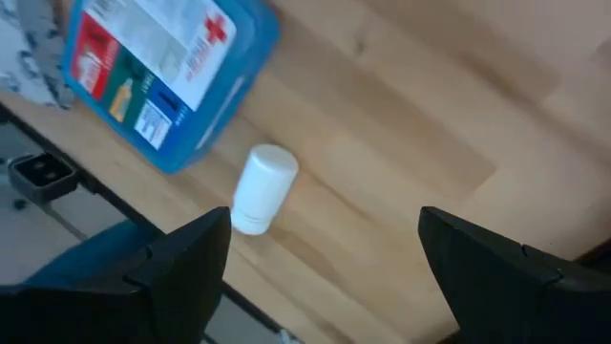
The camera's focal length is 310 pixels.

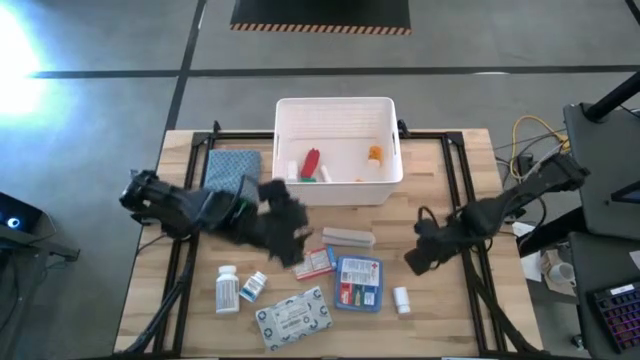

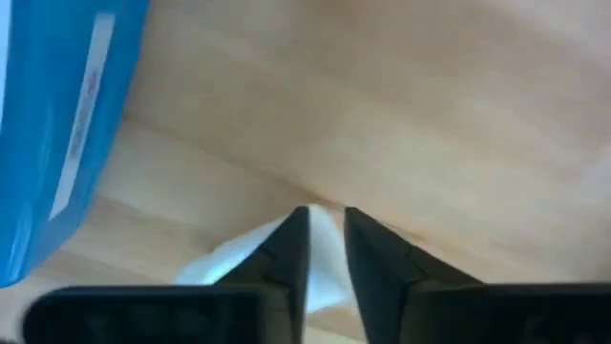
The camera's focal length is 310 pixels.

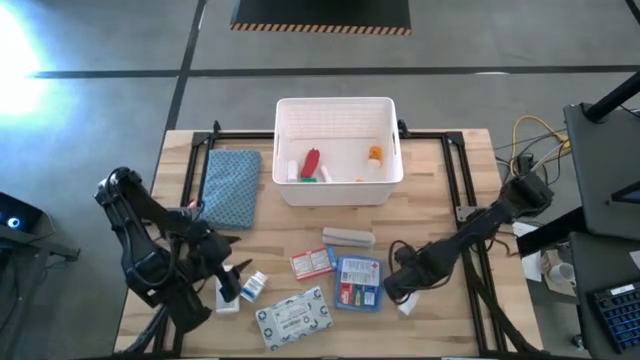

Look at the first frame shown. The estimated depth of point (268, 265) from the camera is 31.7 cm.
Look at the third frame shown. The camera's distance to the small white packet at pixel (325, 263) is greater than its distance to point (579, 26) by 4.7 cm.
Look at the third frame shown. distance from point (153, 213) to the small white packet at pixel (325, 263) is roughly 8.4 cm
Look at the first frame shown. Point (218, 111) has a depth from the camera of 22.1 cm.
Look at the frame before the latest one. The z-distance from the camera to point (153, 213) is 14.4 cm.
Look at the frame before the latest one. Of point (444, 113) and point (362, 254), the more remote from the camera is point (444, 113).
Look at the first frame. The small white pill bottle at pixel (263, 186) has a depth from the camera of 23.3 cm.
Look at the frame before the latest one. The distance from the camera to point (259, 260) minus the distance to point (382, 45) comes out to -4.1 cm.
